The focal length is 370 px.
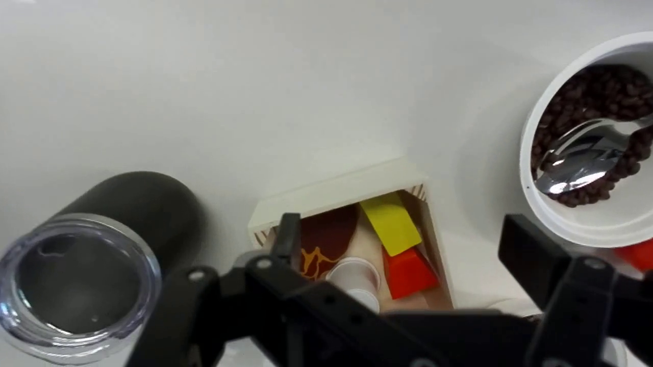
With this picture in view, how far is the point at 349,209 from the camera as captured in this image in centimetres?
31.6

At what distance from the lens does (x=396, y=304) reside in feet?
1.088

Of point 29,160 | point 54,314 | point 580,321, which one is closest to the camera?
point 580,321

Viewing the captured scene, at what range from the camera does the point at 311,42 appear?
285mm

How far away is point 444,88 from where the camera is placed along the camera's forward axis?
11.72 inches

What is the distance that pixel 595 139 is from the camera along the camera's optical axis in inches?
11.45

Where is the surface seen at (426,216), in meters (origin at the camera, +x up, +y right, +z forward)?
(-0.024, 0.075, 0.287)

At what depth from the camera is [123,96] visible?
293 mm

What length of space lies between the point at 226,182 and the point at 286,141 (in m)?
0.063

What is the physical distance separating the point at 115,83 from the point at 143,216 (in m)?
0.124

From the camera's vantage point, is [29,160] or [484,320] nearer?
[484,320]

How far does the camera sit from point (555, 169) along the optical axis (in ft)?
0.974

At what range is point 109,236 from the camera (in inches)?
8.21

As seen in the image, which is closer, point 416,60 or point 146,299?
point 146,299

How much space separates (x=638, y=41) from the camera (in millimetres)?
241

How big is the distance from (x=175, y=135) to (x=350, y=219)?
15.9 cm

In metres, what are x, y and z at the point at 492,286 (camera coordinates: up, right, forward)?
(-0.096, 0.155, 0.354)

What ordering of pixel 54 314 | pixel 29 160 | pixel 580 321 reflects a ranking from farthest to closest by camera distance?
pixel 29 160 > pixel 54 314 > pixel 580 321

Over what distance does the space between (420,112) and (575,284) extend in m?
0.222

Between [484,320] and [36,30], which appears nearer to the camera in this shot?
[484,320]

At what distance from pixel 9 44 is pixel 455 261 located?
401 millimetres

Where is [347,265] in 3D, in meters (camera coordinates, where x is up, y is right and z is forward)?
(-0.069, 0.015, 0.318)

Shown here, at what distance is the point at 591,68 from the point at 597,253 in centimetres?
17.0
